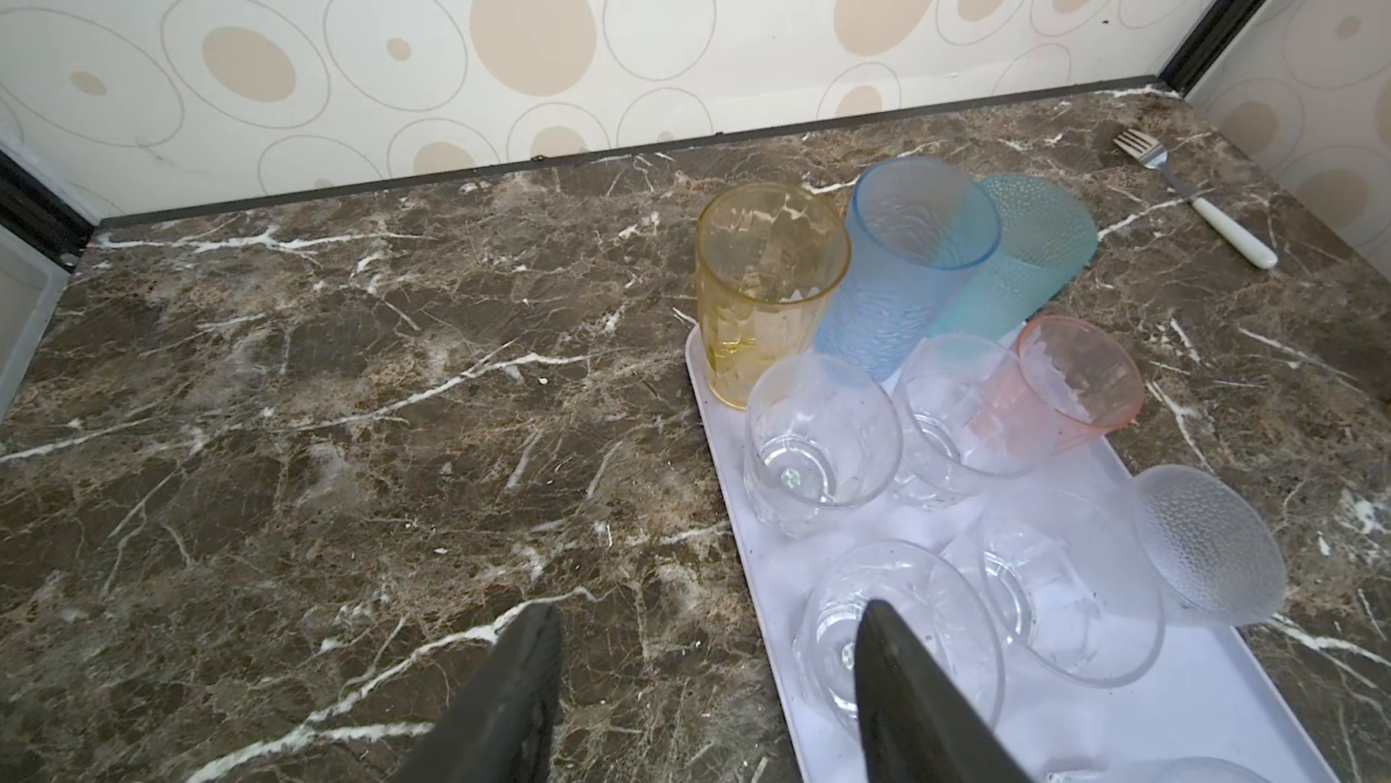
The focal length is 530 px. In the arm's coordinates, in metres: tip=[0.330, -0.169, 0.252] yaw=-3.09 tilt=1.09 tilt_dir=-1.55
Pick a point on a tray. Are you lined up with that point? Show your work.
Tray: at (1202, 706)
Spot straight below the gripper: (679, 709)
Gap right in the picture ≈ 0.295 m
Gap up in the picture ≈ -0.003 m
Picture right, in the arm's axes = (cos(yaw), sin(yaw)) = (cos(-3.09), sin(-3.09)) = (-0.999, -0.052)
Picture up, in the arm's axes = (-sin(yaw), cos(yaw)) = (0.052, -0.999)
Move = gap right * picture right + gap up * picture up = 0.295 * (-0.999, -0.052) + (-0.003) * (0.052, -0.999) = (-0.295, -0.012) m
Target = tip + move = (0.330, -0.169) + (-0.295, -0.012) = (0.035, -0.181) m
Distance to move = sqrt((-0.295)^2 + (-0.012)^2) = 0.295 m
Lined up (within 0.02 m)? 0.295 >= 0.02, so no
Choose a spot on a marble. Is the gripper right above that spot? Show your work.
Marble: at (349, 429)
Spot straight below the gripper: (679, 709)
Gap right in the picture ≈ -0.230 m
Gap up in the picture ≈ 0.154 m
Picture right, in the arm's axes = (cos(yaw), sin(yaw)) = (cos(-3.09), sin(-3.09)) = (-0.999, -0.052)
Picture up, in the arm's axes = (-sin(yaw), cos(yaw)) = (0.052, -0.999)
Move = gap right * picture right + gap up * picture up = -0.230 * (-0.999, -0.052) + 0.154 * (0.052, -0.999) = (0.238, -0.142) m
Target = tip + move = (0.330, -0.169) + (0.238, -0.142) = (0.568, -0.311) m
Distance to move = sqrt(0.238^2 + (-0.142)^2) = 0.277 m
Lined up (within 0.02 m)? 0.277 >= 0.02, so no
